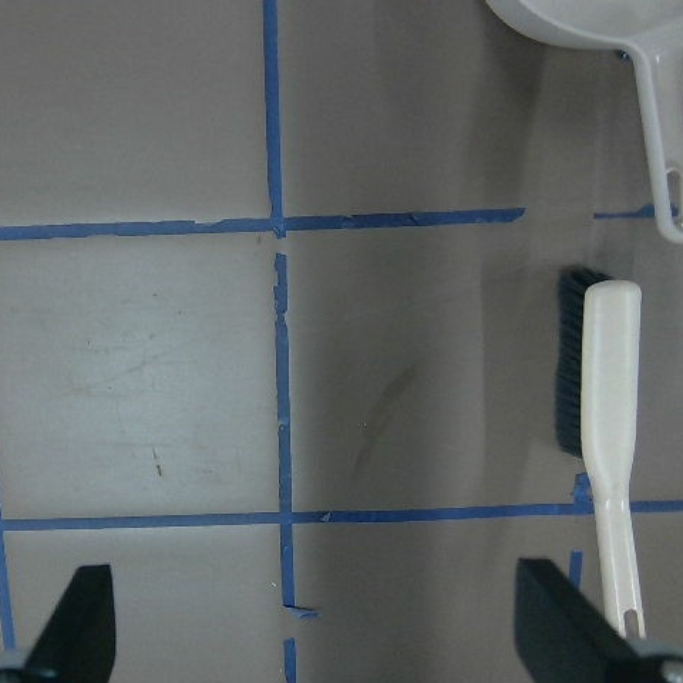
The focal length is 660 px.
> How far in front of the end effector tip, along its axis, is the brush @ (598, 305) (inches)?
About 11.8 inches.
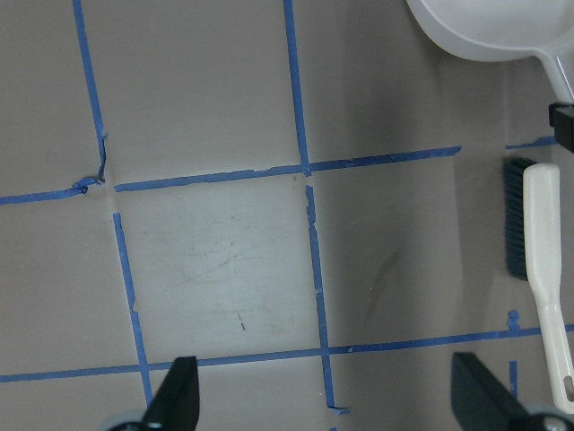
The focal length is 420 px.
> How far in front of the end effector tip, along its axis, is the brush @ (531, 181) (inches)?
About 11.6 inches.
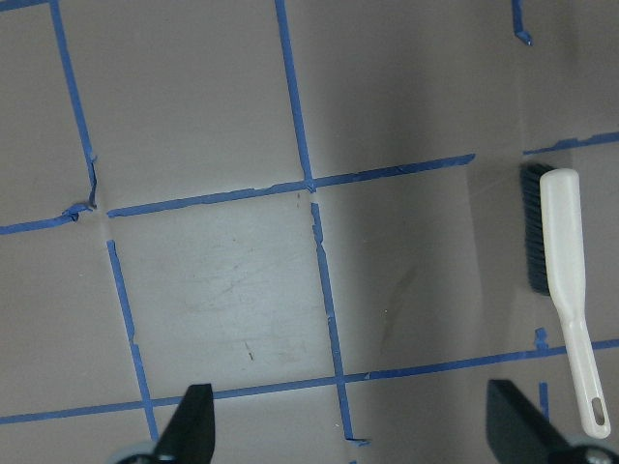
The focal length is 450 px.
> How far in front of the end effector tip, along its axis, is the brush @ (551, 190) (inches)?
About 11.6 inches.
